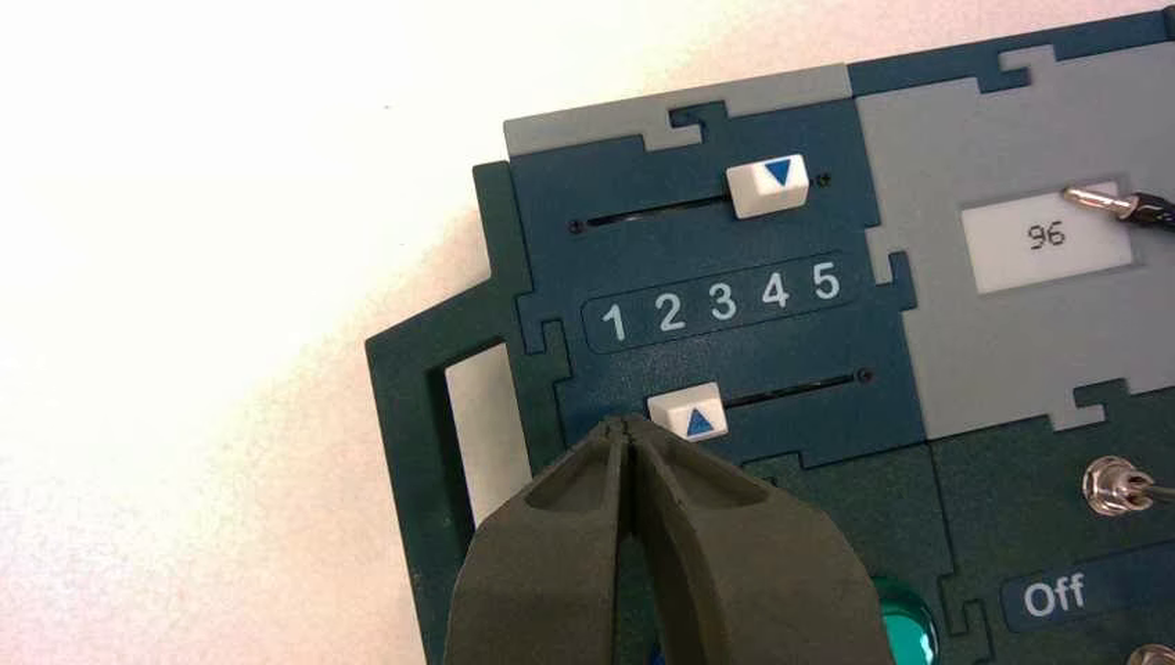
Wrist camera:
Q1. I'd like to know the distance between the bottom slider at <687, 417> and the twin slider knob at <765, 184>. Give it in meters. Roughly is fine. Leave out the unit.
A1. 0.06

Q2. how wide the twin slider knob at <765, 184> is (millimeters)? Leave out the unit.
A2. 14

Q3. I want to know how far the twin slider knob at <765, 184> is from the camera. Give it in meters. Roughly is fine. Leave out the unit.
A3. 0.15

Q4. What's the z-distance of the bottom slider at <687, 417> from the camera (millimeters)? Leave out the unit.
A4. 149

